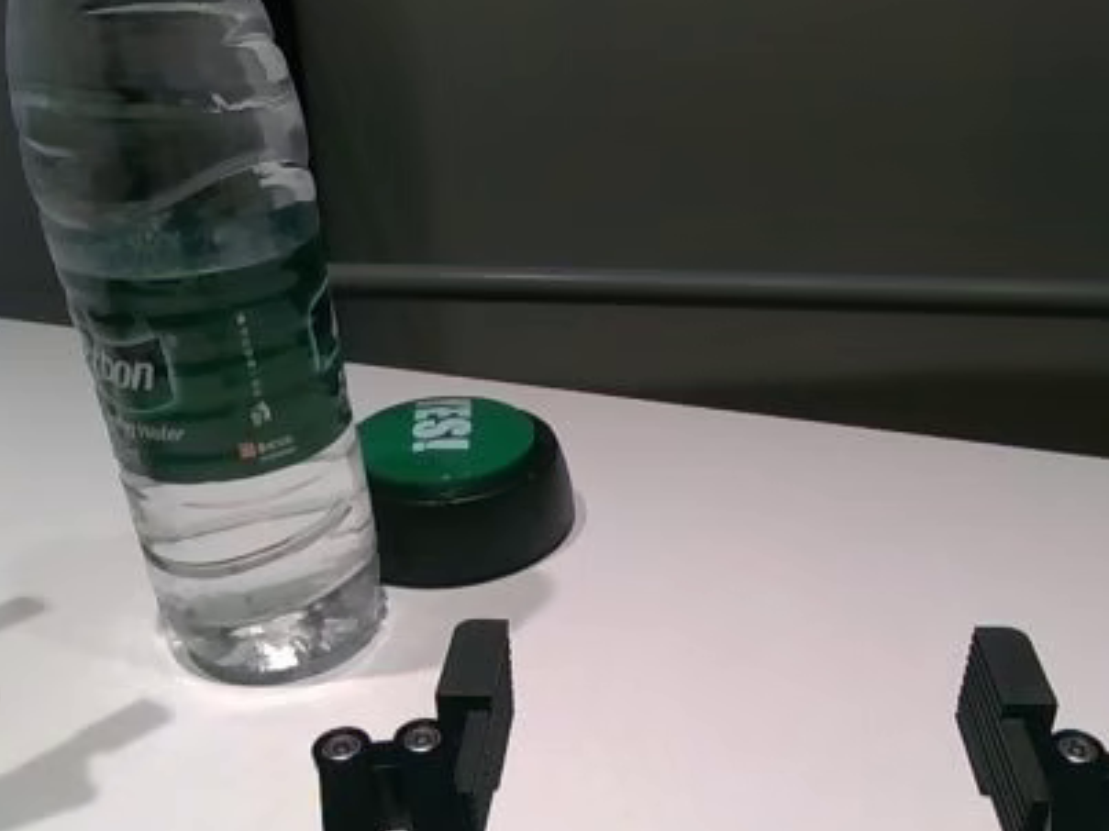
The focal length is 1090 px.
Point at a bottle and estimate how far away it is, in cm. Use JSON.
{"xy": [155, 108], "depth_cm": 23.0}
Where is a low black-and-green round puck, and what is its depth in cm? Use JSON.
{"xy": [469, 474], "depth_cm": 34.5}
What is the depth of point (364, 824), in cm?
13.2
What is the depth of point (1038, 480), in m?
0.409
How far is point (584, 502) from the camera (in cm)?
39.8
